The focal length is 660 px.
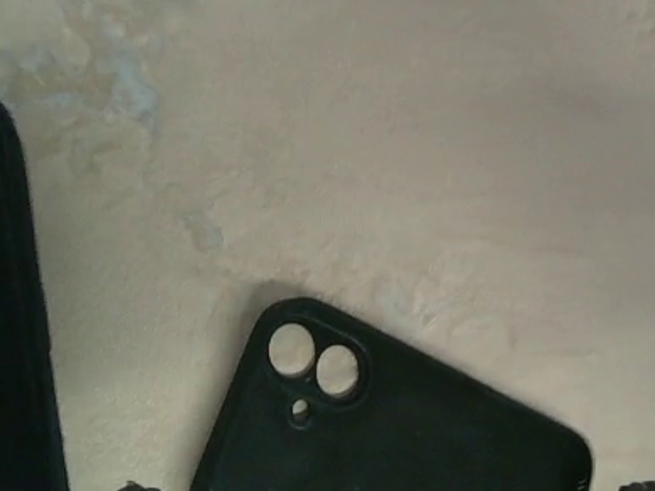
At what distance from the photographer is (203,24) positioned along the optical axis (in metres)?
0.212

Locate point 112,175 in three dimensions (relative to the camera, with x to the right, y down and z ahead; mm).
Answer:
(-59, -19, 189)

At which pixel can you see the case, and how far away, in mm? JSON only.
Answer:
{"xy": [396, 463], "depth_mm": 215}

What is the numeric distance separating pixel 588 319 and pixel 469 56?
123mm

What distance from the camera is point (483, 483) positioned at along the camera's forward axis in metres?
0.231

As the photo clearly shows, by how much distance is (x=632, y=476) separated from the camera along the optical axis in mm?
278

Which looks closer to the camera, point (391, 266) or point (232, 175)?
point (232, 175)

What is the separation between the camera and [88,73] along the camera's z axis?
191 mm

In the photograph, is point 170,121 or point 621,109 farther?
point 621,109

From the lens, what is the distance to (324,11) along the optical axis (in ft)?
0.774

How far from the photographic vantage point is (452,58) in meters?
0.264

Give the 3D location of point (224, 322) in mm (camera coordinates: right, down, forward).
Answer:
(-30, 23, 198)

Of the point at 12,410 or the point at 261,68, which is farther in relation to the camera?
the point at 261,68

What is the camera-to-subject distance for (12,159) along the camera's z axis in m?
0.168

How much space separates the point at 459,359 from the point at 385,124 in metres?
0.090

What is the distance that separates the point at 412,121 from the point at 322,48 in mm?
42

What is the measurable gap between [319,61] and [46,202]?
0.102 meters

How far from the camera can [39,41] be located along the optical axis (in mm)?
186
